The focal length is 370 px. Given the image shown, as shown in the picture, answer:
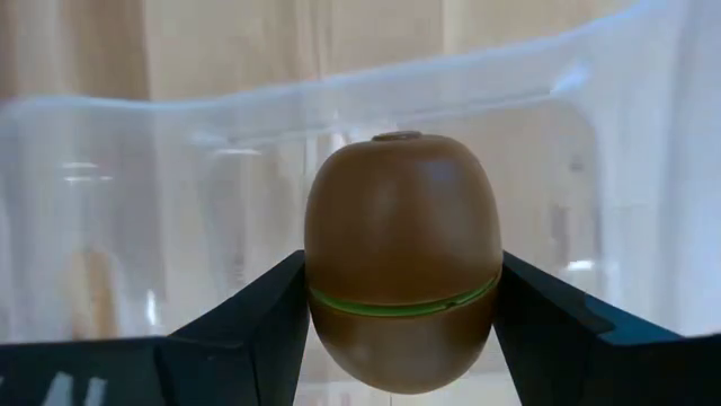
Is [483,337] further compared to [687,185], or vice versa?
[687,185]

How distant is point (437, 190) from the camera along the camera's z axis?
0.08m

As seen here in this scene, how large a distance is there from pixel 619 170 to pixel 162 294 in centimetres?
21.7

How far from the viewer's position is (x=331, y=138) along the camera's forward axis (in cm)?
16.2

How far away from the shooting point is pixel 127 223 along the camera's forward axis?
18.0 centimetres

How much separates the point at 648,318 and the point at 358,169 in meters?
0.15

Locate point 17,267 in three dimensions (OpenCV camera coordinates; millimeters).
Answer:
(-186, 34, 192)

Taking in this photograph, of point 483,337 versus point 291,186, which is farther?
point 291,186

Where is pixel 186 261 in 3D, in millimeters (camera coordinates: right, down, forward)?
(-89, 28, 178)

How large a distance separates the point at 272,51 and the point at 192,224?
0.09m

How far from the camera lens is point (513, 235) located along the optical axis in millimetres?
157

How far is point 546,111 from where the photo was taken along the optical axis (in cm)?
15.0

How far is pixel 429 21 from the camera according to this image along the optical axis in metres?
0.15

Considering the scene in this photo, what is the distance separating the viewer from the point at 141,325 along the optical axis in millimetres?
186

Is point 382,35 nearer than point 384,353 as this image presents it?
No

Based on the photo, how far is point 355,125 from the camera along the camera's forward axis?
160 mm

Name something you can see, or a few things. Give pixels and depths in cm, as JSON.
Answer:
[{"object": "smooth brown egg-shaped kiwi", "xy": [402, 262], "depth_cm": 8.1}]

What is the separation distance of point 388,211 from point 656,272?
0.14 meters
